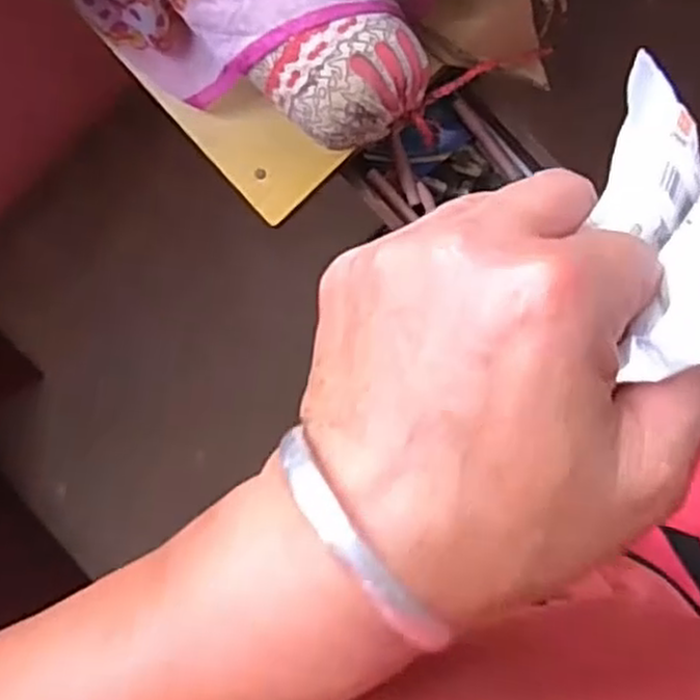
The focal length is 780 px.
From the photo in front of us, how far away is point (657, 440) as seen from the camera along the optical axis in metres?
0.18

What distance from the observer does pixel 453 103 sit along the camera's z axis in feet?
1.90

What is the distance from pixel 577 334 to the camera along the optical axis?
0.548 feet

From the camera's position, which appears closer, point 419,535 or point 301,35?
point 419,535

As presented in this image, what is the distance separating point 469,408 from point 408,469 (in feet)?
0.07

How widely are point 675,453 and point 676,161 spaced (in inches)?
3.68

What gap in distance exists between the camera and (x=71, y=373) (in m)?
1.42

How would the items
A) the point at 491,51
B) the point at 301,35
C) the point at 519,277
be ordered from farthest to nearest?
the point at 491,51 → the point at 301,35 → the point at 519,277

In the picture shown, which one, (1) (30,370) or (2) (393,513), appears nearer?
(2) (393,513)

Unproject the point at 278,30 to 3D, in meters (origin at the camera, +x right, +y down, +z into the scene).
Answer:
(-0.043, -0.192, 0.445)

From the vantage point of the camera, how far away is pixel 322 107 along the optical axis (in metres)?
0.45

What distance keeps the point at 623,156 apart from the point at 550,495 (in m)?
0.10

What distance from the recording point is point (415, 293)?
183 millimetres

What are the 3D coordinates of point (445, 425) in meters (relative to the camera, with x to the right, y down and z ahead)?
(0.021, 0.016, 0.176)

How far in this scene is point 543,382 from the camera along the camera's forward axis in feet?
0.55

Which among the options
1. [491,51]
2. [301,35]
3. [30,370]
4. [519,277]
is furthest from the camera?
[30,370]

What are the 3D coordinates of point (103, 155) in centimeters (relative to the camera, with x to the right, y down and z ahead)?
(-43.9, -34.8, 133.7)

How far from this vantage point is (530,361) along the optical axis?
0.17m

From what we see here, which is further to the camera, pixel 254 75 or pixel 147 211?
pixel 147 211

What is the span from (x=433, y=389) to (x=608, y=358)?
3.8 cm

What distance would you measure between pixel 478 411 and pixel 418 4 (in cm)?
39.9

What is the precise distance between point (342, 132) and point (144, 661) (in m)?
0.34

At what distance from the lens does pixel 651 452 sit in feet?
0.59
